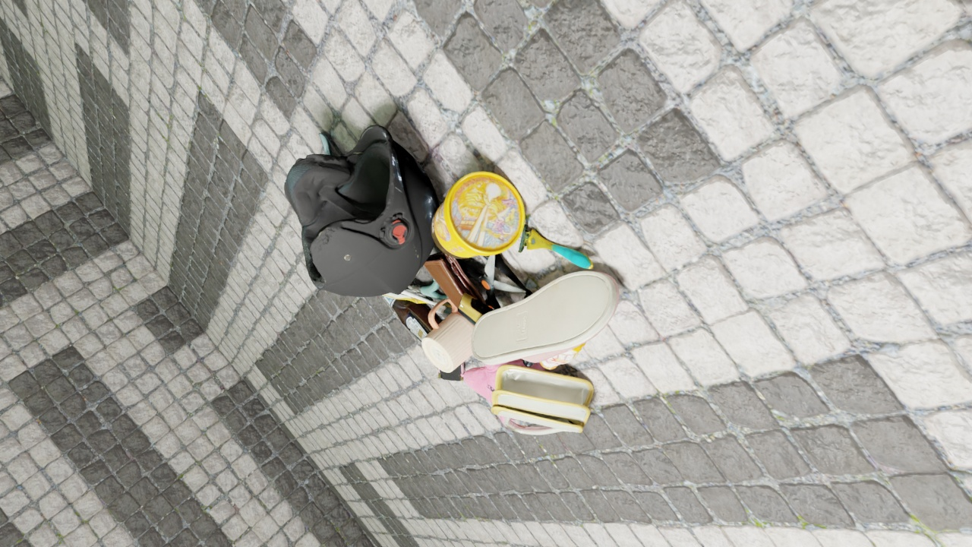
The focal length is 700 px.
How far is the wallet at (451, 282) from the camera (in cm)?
118.3
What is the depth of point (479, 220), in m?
0.96
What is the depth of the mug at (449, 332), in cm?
125.6
